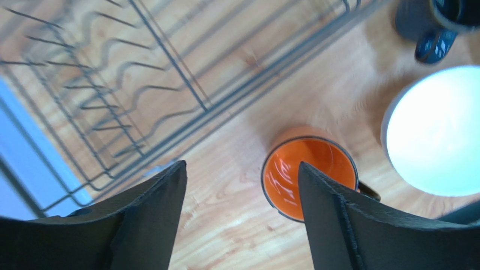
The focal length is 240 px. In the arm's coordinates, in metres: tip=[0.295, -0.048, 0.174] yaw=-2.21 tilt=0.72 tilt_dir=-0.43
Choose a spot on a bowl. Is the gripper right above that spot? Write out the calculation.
Bowl: at (436, 129)
Where the gripper would land: (266, 129)
Error right in the image ≈ 0.196 m
Error up in the image ≈ 0.008 m
Image right, in the arm's axes = (cos(yaw), sin(yaw)) = (cos(-2.21), sin(-2.21)) = (-0.597, -0.803)
Image up, in the arm's axes = (-sin(yaw), cos(yaw)) = (0.803, -0.597)
Move = error right · image right + error up · image up = 0.196 · (-0.597, -0.803) + 0.008 · (0.803, -0.597) = (-0.111, -0.162) m
Target = tip + move = (0.295, -0.048) + (-0.111, -0.162) = (0.184, -0.210) m
Length of the move = √((-0.111)² + (-0.162)²) = 0.196 m
Lined up (within 0.02 m)? 0.196 ≥ 0.02, so no
